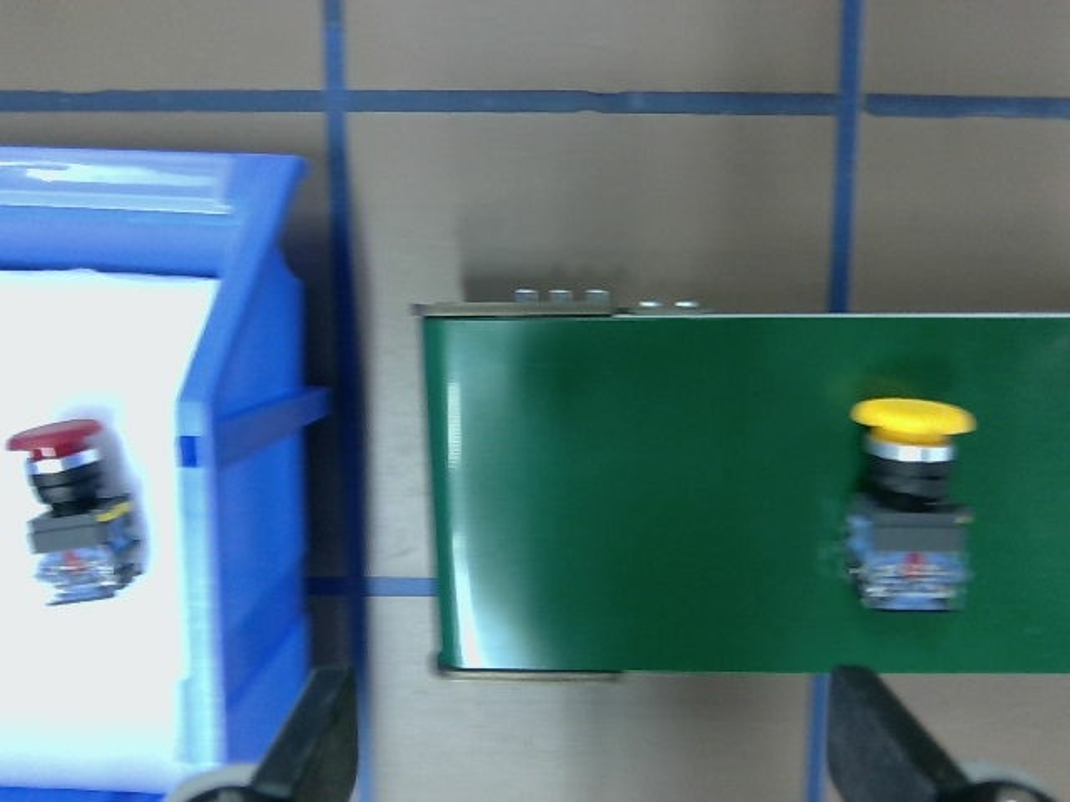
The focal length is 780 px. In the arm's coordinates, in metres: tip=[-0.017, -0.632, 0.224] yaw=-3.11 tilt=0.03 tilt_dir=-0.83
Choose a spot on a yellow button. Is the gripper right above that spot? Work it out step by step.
Yellow button: at (912, 421)
Going straight down, the gripper lands at: (580, 507)
Offset right in the image ≈ 0.126 m
Offset up in the image ≈ 0.036 m
Image right, in the arm's axes = (cos(yaw), sin(yaw)) = (cos(-3.11), sin(-3.11)) = (-1.000, -0.032)
Image up, in the arm's axes = (-sin(yaw), cos(yaw)) = (0.032, -1.000)
Move = offset right * image right + offset up * image up = 0.126 * (-1.000, -0.032) + 0.036 * (0.032, -1.000) = (-0.125, -0.040) m
Goal = tip + move = (-0.017, -0.632) + (-0.125, -0.040) = (-0.142, -0.672) m
Length of the move = sqrt((-0.125)^2 + (-0.040)^2) = 0.131 m
Lined up (within 0.02 m)? 0.131 >= 0.02, so no
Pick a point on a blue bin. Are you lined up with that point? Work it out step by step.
Blue bin: at (102, 209)
Going straight down, the gripper lands at: (580, 507)
Offset right in the image ≈ -0.191 m
Offset up in the image ≈ 0.126 m
Image right, in the arm's axes = (cos(yaw), sin(yaw)) = (cos(-3.11), sin(-3.11)) = (-1.000, -0.032)
Image up, in the arm's axes = (-sin(yaw), cos(yaw)) = (0.032, -1.000)
Move = offset right * image right + offset up * image up = -0.191 * (-1.000, -0.032) + 0.126 * (0.032, -1.000) = (0.195, -0.120) m
Goal = tip + move = (-0.017, -0.632) + (0.195, -0.120) = (0.178, -0.752) m
Length of the move = sqrt(0.195^2 + (-0.120)^2) = 0.229 m
Lined up (within 0.02 m)? 0.229 >= 0.02, so no
